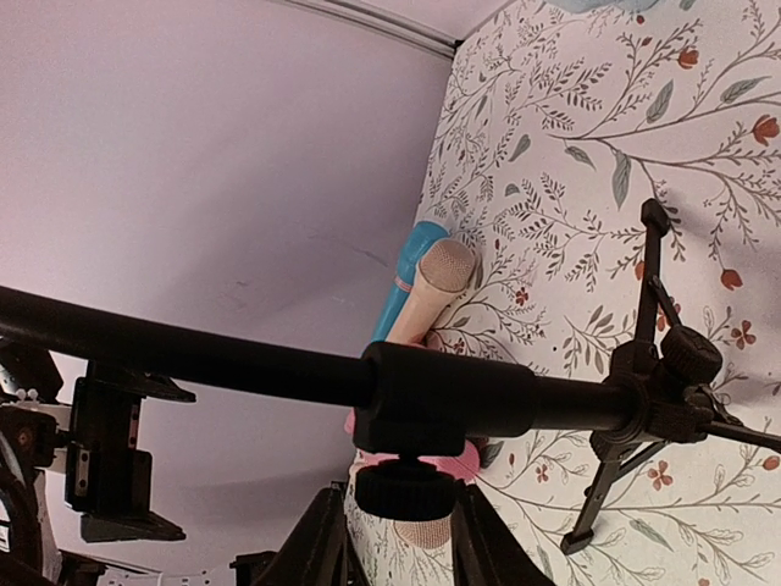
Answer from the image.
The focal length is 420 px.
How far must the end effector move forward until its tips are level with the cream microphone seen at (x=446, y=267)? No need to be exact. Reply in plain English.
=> Moving straight along its axis, the tool tip reaches the level of the cream microphone seen at (x=446, y=267) after 10 inches.
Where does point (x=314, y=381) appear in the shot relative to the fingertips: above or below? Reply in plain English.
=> In the shot, point (x=314, y=381) is above the fingertips.
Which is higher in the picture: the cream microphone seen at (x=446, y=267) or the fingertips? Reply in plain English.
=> The cream microphone seen at (x=446, y=267) is higher in the picture.
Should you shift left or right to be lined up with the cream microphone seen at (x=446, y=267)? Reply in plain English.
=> To center on the cream microphone seen at (x=446, y=267), the arm must translate right.
